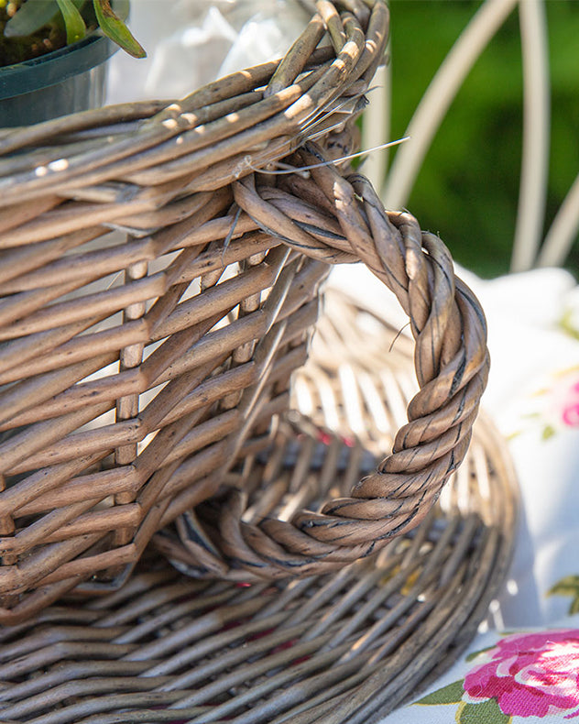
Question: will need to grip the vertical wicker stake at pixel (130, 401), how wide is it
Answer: That'd be about 5 mm.

